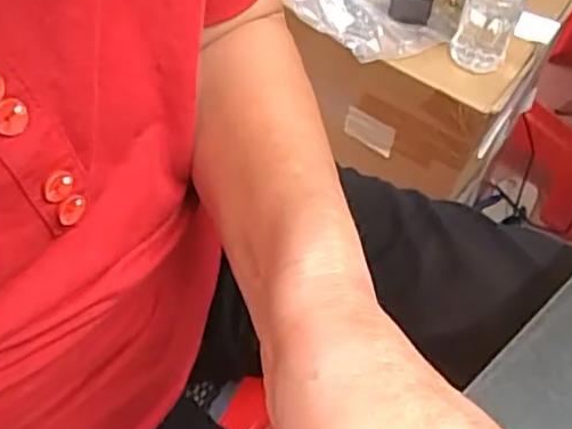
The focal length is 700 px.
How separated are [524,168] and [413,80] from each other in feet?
1.65

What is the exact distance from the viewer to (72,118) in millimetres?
267

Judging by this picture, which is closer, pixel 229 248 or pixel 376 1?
pixel 229 248

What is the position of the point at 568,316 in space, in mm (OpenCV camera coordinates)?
(126, 46, 306)

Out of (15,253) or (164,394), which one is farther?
(164,394)

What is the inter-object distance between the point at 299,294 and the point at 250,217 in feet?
0.22

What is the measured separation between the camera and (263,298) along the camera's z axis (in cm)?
24.0

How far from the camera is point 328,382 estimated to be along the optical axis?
182 mm

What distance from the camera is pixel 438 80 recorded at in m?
0.78

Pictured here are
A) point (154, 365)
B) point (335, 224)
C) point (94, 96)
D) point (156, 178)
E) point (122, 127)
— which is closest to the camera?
point (335, 224)

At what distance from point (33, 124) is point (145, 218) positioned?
83 millimetres

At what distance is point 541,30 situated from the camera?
832 millimetres

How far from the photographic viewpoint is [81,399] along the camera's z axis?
1.139 ft

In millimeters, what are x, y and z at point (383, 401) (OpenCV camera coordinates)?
(25, 48, 178)

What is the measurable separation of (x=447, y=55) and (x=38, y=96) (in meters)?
0.64

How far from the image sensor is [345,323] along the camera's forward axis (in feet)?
0.65

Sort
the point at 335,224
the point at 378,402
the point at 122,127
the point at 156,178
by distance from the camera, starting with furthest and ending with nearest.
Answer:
the point at 156,178 > the point at 122,127 > the point at 335,224 > the point at 378,402

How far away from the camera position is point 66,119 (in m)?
0.27

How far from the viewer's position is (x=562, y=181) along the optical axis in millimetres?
1117

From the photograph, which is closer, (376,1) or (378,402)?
(378,402)

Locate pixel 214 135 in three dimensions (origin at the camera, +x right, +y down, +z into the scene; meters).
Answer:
(-0.032, -0.036, 0.321)

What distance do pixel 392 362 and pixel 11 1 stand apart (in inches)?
6.69

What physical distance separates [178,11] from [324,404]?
18.0 centimetres
